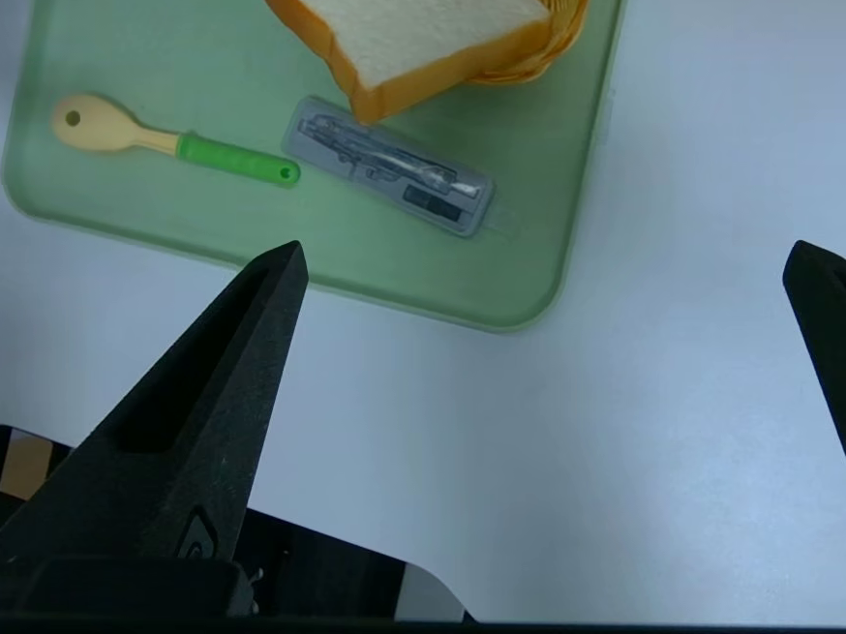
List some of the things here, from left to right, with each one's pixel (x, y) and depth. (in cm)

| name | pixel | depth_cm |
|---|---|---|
| wooden spoon | [93, 123] | 38.6 |
| gray plastic package | [455, 197] | 34.8 |

